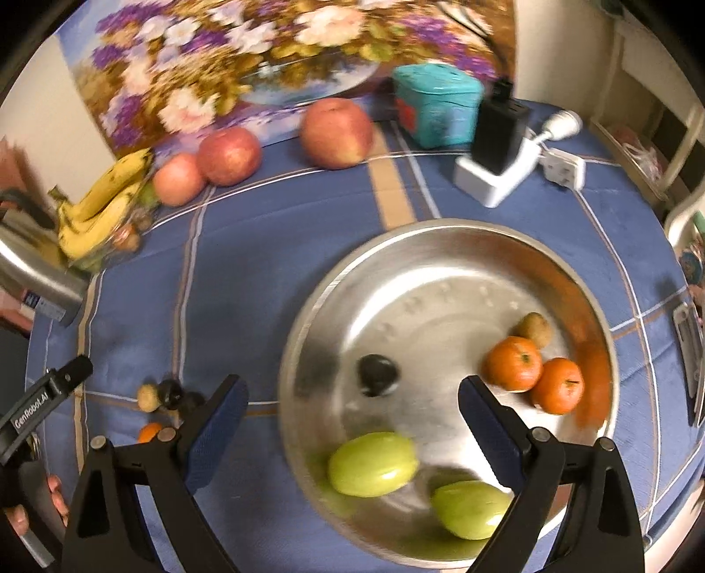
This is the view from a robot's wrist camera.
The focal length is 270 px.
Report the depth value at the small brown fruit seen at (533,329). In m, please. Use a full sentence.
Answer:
From the lens, the small brown fruit seen at (533,329) is about 0.149 m away.
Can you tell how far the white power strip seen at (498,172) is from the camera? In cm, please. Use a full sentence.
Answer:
The distance from the camera to the white power strip seen at (498,172) is 19.0 cm.
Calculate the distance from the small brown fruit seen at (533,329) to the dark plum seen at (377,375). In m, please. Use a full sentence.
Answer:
The straight-line distance between the small brown fruit seen at (533,329) and the dark plum seen at (377,375) is 0.109 m.
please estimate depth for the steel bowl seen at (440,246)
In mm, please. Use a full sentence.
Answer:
The steel bowl seen at (440,246) sits 183 mm from the camera.
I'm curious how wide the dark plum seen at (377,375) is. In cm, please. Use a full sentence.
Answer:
The width of the dark plum seen at (377,375) is 2.5 cm.
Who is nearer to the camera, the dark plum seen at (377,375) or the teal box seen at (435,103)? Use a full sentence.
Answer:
The nearer to the camera, of the dark plum seen at (377,375) and the teal box seen at (435,103), is the dark plum.
